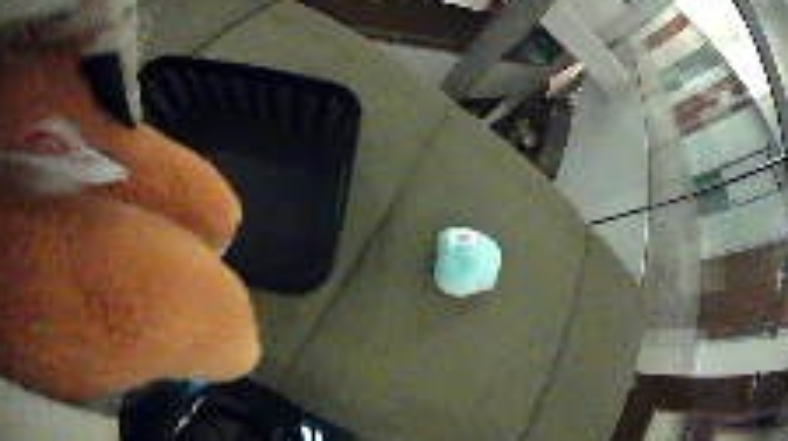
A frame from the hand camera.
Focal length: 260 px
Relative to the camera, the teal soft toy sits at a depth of 41.0 cm.
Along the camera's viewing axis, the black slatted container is 44.5 cm out.
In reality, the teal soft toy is 11.1 cm wide.
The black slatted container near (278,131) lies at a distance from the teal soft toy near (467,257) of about 40.3 cm.
